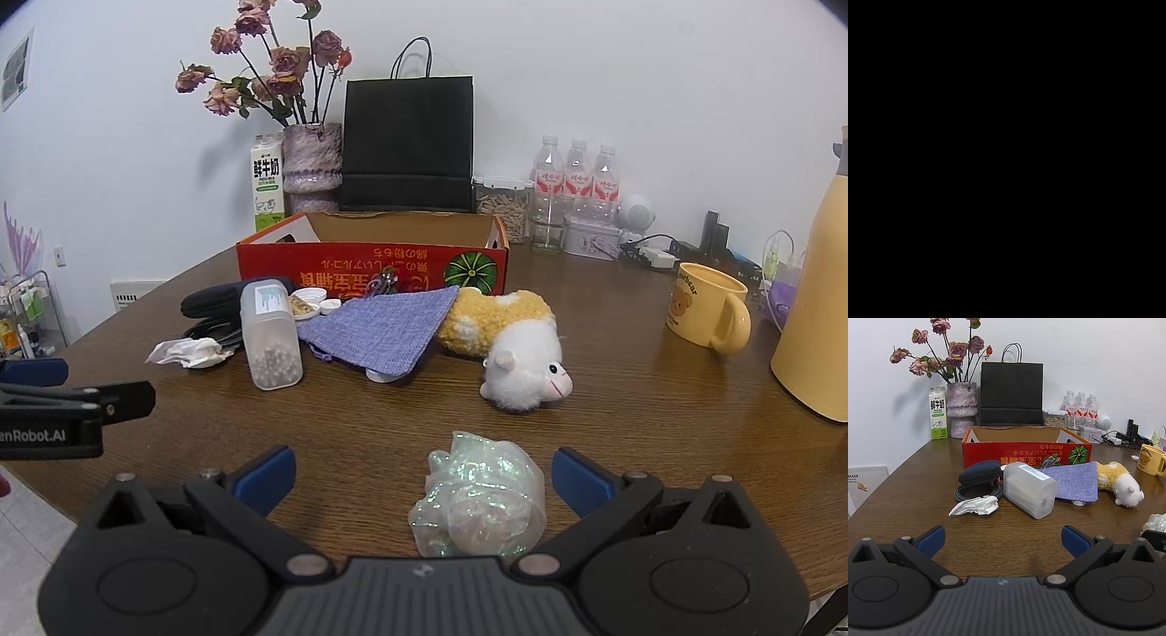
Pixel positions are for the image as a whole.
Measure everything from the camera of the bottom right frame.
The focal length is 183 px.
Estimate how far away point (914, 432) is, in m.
0.83
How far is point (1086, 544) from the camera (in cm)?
9.8
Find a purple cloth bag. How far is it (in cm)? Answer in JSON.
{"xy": [1075, 481], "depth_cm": 33.9}
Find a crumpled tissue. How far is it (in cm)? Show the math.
Pixel: (976, 506)
Opposite edges: (954, 507), (998, 504)
Span in the image = √((998 - 954)² + (507 - 504)²) = 44 px
Physical span ≈ 6.9 cm
Depth = focal length · physical span / span in the image = 183 · 6.9 / 44 = 28.7 cm
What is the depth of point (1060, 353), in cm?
68.0
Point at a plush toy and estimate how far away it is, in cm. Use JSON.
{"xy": [1120, 483], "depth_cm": 30.2}
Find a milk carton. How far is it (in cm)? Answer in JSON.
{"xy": [938, 413], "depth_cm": 71.0}
